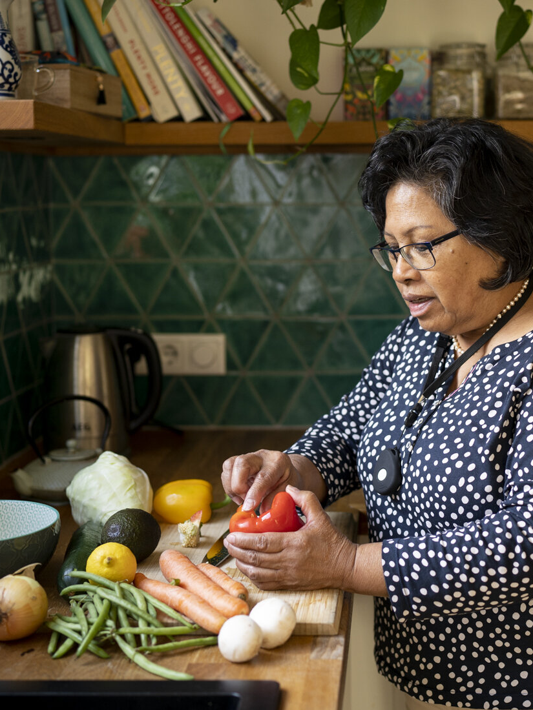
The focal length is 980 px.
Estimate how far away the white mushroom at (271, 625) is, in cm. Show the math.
Endpoints: (265, 599), (283, 643)
Actual size ≈ 5.8 cm
Apparent size = √((283 - 265)² + (643 - 599)²) = 48 px
Depth = focal length · actual size / apparent size = 980 · 5.8 / 48 = 118.4 cm
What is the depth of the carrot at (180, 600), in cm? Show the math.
Endpoints: (137, 573), (221, 626)
Actual size ≈ 12.7 cm
Apparent size = √((221 - 137)² + (626 - 573)²) = 99 px
Depth = focal length · actual size / apparent size = 980 · 12.7 / 99 = 125.7 cm
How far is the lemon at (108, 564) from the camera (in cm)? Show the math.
Endpoints: (86, 562), (136, 562)
Actual size ≈ 6.7 cm
Apparent size = 136 - 86 = 50 px
Depth = focal length · actual size / apparent size = 980 · 6.7 / 50 = 131.3 cm
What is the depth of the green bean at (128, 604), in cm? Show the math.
Endpoints: (95, 587), (162, 625)
Actual size ≈ 9.6 cm
Apparent size = √((162 - 95)² + (625 - 587)²) = 77 px
Depth = focal length · actual size / apparent size = 980 · 9.6 / 77 = 122.2 cm
